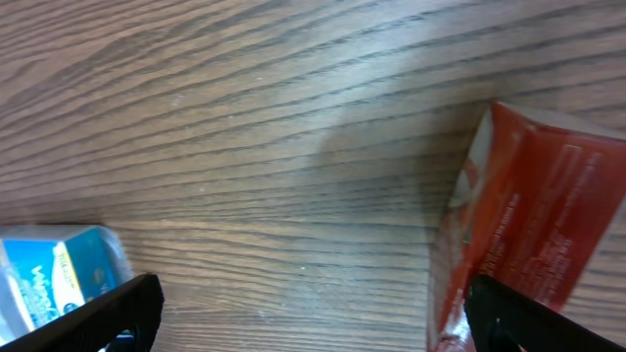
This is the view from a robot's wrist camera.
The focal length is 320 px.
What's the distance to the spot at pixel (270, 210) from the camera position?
19.5cm.
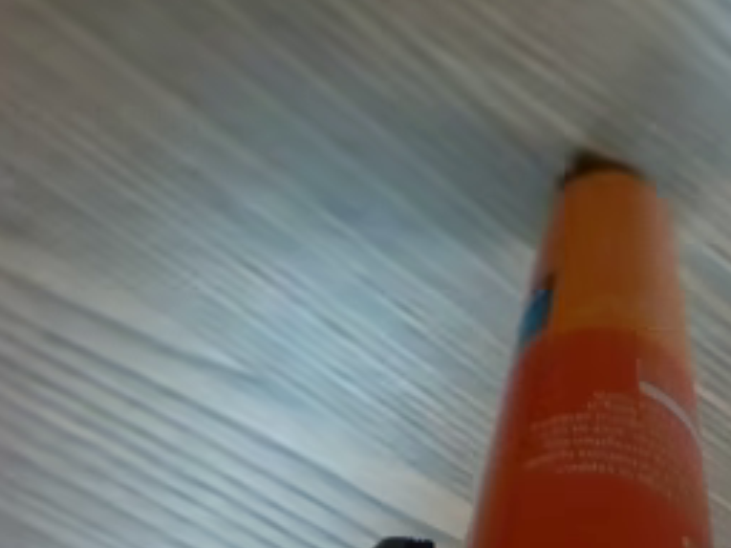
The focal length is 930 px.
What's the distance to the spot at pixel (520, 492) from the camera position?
8.9cm.
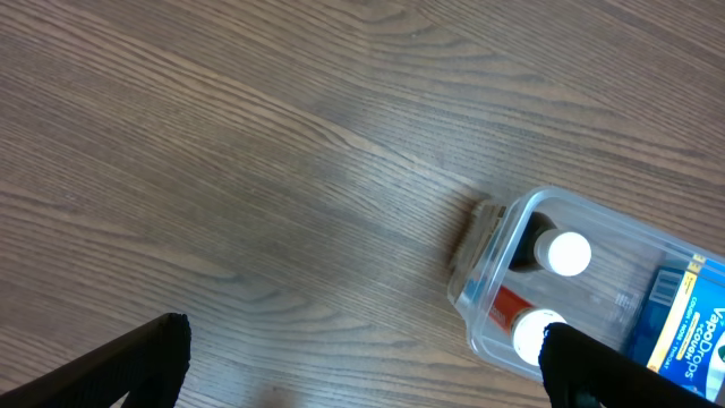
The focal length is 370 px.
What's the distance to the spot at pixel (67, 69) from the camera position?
31.6cm.
